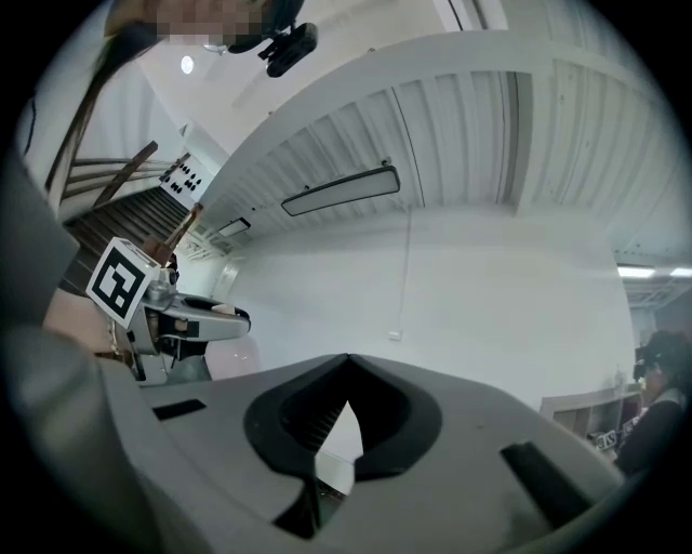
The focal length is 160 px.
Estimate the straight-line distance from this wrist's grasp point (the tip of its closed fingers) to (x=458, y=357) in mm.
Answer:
1125

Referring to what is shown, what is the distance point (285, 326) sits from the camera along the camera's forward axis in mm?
1607

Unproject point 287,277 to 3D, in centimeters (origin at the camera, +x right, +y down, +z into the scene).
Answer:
(-76.9, 5.5, 200.4)

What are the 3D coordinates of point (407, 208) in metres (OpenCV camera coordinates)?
(0.650, -0.708, 1.650)

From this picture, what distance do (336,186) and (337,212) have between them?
2.690 feet

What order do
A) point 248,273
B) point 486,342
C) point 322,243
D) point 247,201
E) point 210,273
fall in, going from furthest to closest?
1. point 210,273
2. point 248,273
3. point 247,201
4. point 322,243
5. point 486,342

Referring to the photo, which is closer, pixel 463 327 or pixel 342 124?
pixel 463 327

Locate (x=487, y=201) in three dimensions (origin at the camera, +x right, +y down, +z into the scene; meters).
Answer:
(1.385, -0.709, 1.246)

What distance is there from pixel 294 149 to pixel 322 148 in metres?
0.305

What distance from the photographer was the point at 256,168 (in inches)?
63.92

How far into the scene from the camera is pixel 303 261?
2.016 m

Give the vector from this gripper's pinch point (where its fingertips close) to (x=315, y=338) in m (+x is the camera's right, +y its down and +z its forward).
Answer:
(-0.281, 0.527, 1.276)

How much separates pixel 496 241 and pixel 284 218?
8.698ft

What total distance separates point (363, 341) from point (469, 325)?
75.8cm

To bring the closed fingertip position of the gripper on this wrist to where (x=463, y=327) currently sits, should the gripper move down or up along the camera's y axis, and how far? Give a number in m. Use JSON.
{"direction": "down", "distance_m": 0.305}

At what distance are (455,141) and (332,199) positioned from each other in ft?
3.715

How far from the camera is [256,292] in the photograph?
2165 millimetres

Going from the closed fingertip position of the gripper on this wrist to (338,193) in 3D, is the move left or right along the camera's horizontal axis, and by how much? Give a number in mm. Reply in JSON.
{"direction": "left", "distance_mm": 63}

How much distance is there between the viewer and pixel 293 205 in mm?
1542

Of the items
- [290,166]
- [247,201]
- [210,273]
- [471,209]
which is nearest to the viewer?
[471,209]

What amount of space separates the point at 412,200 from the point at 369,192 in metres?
0.652

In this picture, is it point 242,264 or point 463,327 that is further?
point 242,264

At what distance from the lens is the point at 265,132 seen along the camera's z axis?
98.5 cm

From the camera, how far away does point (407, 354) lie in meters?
1.001

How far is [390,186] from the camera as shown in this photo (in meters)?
1.094

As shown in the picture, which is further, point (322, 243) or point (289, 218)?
point (289, 218)

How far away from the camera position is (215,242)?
11.611ft
